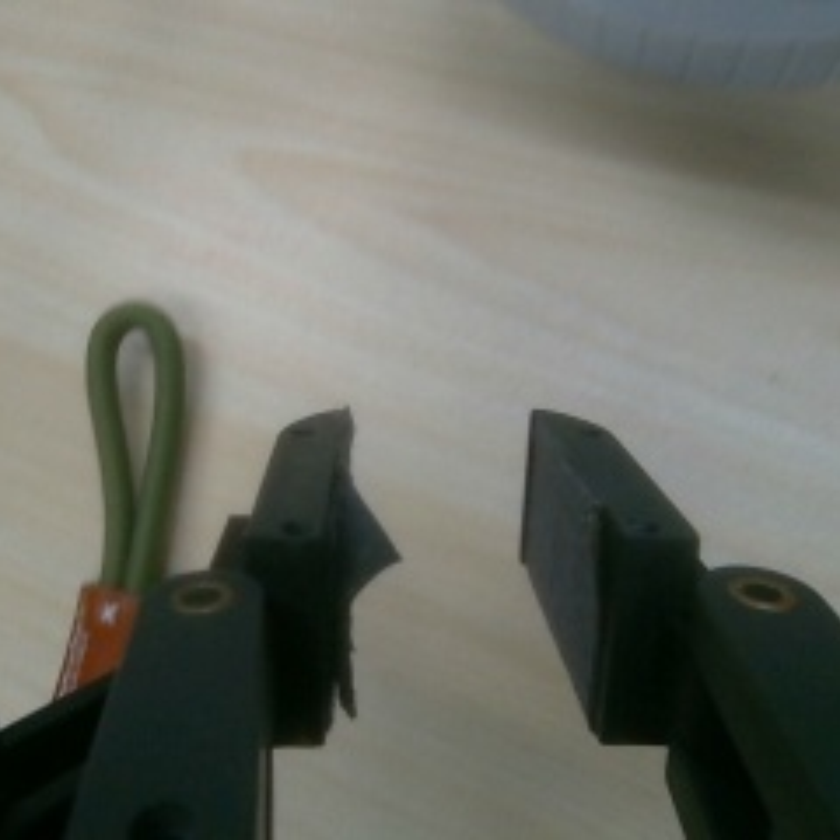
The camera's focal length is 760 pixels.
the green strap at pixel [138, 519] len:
6.9 centimeters
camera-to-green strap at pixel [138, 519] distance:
18.0 centimeters
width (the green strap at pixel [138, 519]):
2.0 centimeters
